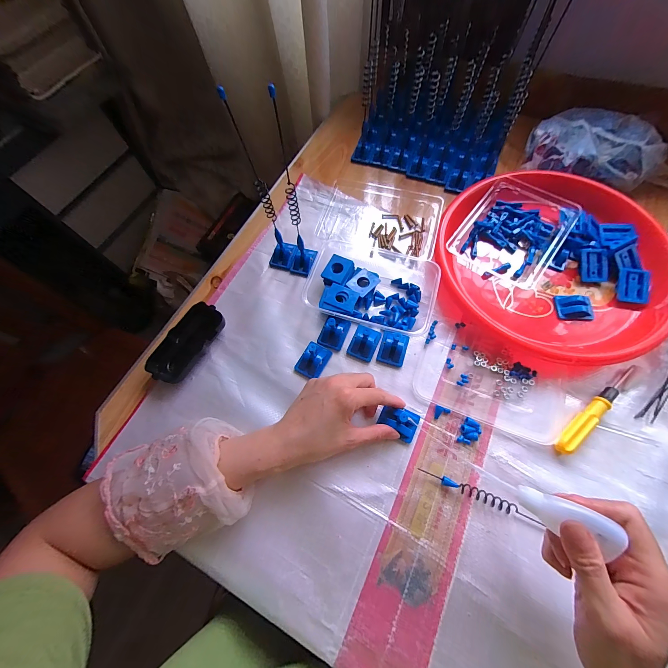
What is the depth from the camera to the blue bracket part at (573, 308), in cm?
37.5
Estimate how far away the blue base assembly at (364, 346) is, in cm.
37.7
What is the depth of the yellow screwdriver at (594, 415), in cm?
32.9
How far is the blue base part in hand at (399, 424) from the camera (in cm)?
33.7
